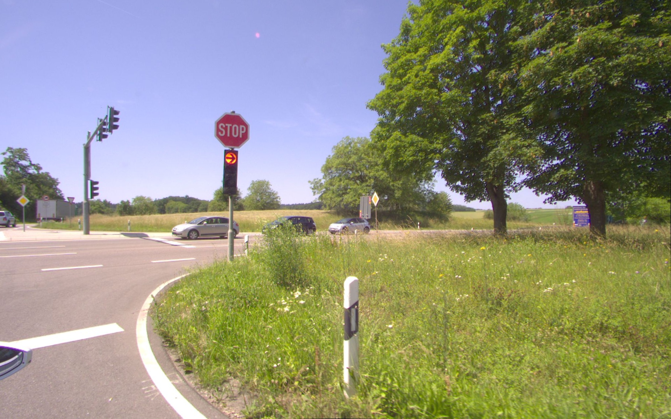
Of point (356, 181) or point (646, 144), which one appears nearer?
point (646, 144)

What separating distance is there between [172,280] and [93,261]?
541cm

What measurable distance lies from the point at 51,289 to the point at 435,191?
5703 centimetres

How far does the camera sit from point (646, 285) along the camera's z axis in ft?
16.8

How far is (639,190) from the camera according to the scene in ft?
44.5

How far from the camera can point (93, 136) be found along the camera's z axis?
19.8 m

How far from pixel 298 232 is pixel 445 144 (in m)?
8.85

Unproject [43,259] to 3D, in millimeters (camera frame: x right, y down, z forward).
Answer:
(-10157, 1452, 11924)

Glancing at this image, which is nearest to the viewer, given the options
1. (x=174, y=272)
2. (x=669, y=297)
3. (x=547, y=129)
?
(x=669, y=297)

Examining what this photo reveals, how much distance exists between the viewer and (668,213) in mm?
39187

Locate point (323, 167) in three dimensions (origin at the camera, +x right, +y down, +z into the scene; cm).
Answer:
(-204, -747, 5511)

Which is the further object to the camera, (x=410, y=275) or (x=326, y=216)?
(x=326, y=216)

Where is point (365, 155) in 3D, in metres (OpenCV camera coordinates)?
(4.54, -9.08, 53.43)

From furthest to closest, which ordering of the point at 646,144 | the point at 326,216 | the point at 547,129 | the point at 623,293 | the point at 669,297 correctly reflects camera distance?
the point at 326,216
the point at 646,144
the point at 547,129
the point at 623,293
the point at 669,297

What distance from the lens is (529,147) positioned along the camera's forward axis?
1175cm

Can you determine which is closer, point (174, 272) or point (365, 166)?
point (174, 272)

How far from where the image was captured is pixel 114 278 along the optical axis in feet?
28.6

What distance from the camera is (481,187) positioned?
50.6 feet

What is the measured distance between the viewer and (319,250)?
867cm

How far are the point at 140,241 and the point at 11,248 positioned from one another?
549cm

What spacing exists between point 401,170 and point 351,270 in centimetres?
956

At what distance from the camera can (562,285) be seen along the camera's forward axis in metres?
5.82

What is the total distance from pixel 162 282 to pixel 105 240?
14.6m
